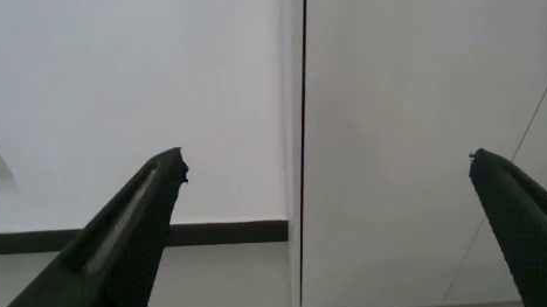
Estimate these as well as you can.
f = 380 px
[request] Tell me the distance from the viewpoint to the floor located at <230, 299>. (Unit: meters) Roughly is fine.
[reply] About 0.85 meters.
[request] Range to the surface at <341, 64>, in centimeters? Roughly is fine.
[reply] Its depth is about 37 centimeters.
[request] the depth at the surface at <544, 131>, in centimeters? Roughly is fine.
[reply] It's about 43 centimeters away.
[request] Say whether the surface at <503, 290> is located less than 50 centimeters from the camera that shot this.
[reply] No
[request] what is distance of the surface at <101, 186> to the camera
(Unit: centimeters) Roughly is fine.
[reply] Roughly 85 centimeters.
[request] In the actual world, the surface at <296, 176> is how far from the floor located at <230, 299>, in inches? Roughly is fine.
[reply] About 21 inches.
